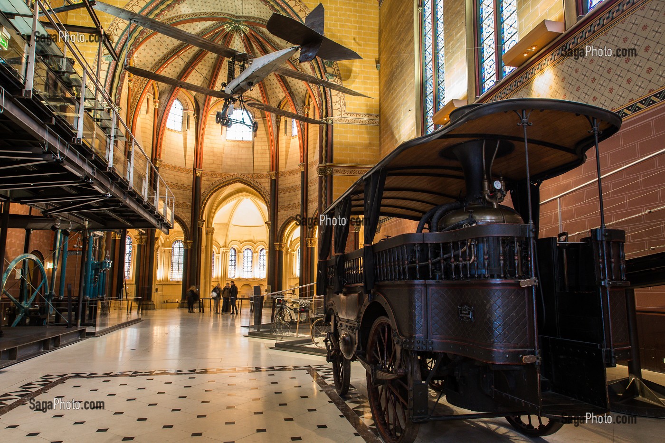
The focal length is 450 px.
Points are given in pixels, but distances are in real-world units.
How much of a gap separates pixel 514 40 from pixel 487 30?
1.21 metres

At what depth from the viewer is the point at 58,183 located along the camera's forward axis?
708cm

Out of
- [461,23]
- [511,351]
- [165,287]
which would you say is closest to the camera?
[511,351]

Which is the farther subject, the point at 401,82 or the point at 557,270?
the point at 401,82

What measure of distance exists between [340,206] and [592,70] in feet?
15.5

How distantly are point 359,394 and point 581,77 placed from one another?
232 inches

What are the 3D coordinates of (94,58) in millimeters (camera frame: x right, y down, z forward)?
(-8200, -5624, 15328)

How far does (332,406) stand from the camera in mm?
4871

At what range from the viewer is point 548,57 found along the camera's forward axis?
305 inches

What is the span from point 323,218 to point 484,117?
314 cm

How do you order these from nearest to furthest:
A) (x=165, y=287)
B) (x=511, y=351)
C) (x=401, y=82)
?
(x=511, y=351)
(x=401, y=82)
(x=165, y=287)

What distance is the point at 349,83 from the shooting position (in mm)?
18000

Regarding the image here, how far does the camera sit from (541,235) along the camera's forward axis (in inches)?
294

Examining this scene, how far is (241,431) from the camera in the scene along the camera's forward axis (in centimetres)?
403

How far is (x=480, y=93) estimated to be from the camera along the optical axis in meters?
10.2

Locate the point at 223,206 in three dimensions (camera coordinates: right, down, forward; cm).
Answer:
(-761, -102, 3094)

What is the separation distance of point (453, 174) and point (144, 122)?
74.8ft

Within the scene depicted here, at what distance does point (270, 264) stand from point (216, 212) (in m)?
6.23

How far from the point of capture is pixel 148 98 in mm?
23797

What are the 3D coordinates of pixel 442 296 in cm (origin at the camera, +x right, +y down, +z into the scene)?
(77, 52, 312)

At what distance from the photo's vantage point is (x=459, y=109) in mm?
3211

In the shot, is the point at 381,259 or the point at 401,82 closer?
the point at 381,259

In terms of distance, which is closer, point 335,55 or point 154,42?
point 335,55
